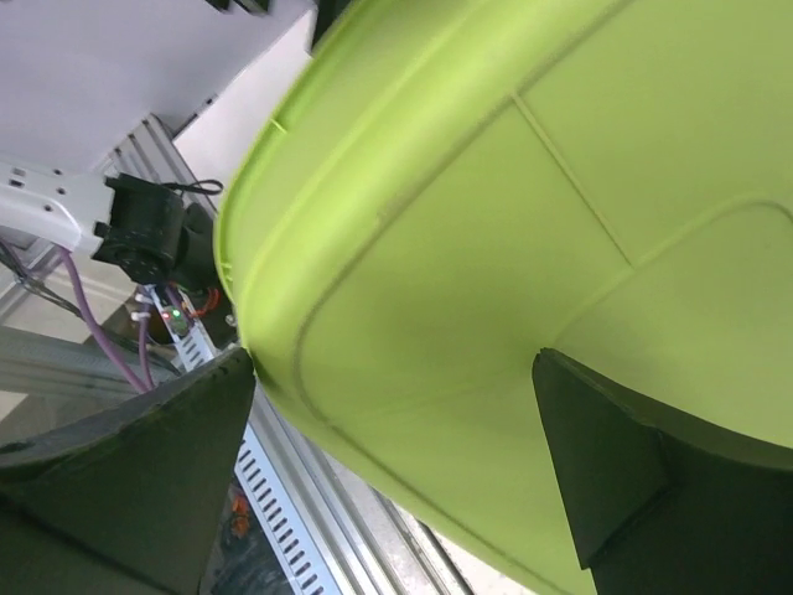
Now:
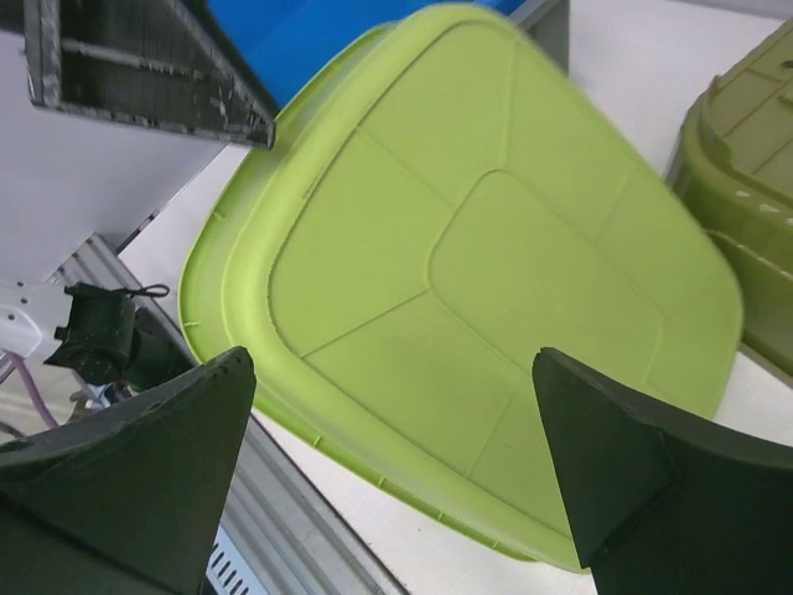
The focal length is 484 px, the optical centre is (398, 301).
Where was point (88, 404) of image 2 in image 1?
[138, 298]
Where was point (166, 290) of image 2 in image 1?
[219, 188]
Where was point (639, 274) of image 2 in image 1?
out of view
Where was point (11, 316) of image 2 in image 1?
[48, 207]
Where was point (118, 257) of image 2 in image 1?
[173, 143]
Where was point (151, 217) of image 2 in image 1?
[209, 101]
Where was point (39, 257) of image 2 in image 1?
[94, 135]
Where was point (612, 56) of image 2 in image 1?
out of view
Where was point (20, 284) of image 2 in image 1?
[58, 172]
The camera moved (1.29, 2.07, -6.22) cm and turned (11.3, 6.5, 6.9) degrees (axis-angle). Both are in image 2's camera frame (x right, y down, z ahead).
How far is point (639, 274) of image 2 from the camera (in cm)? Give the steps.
Same point in image 1: out of view, so can't triangulate
Depth ≈ 29.7 cm
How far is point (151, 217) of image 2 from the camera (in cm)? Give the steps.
Same point in image 1: (209, 101)
Lens distortion: small
Corrected for the turn = (209, 101) rotated by (-11.3, -6.5, -6.9) degrees = (138, 225)
Parallax in x = 138 - 151 = -13 px
Pixels from centre = 138 - 398 = -260 px
Depth = (focal length · move right - pixels from centre · move ahead) / parallax = (484 · 1.29 - (-260) · (-6.22)) / (-13) = (624.36 - 1617.2) / (-13) = -992.84 / (-13) = 76.4 cm
